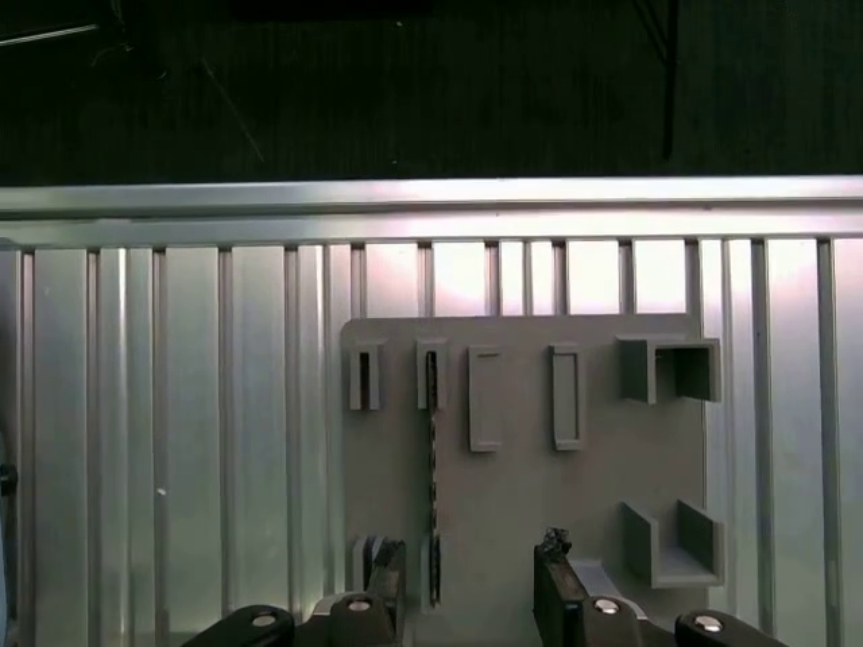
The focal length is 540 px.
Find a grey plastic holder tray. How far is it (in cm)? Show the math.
Pixel: (571, 417)
Edges: (345, 484), (703, 478)
Span in pixels = √((703 - 345)² + (484 - 478)²) = 358 px
Real span ≈ 20.7 cm
Depth = focal length × real span / span in pixels = 540 × 20.7 / 358 = 31.2 cm
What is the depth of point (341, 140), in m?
1.136
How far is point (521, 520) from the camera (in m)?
0.306
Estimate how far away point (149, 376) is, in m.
0.314
